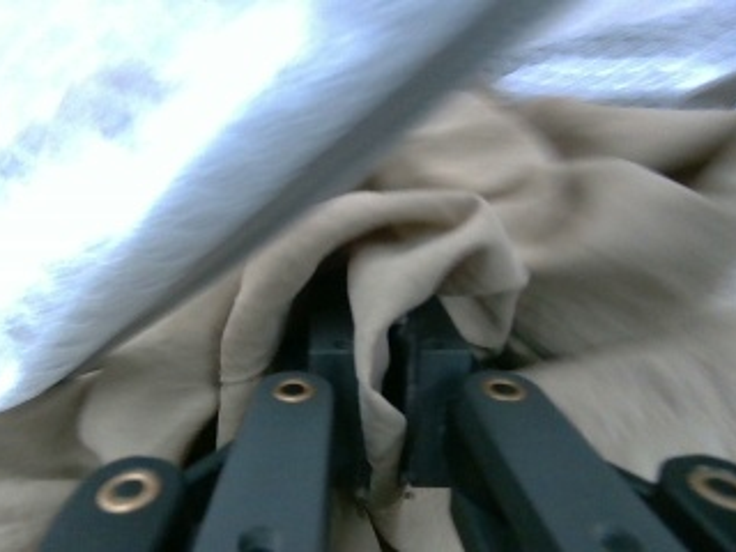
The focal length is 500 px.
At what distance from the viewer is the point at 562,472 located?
0.182 feet

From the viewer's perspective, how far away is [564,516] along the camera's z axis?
0.05 m

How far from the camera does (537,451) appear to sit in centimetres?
5.9

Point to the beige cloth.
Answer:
(550, 265)

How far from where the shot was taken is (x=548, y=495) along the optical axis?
0.05m

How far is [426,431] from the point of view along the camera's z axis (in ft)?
0.25

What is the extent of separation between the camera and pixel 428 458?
3.10 inches

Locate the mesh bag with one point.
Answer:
(70, 148)
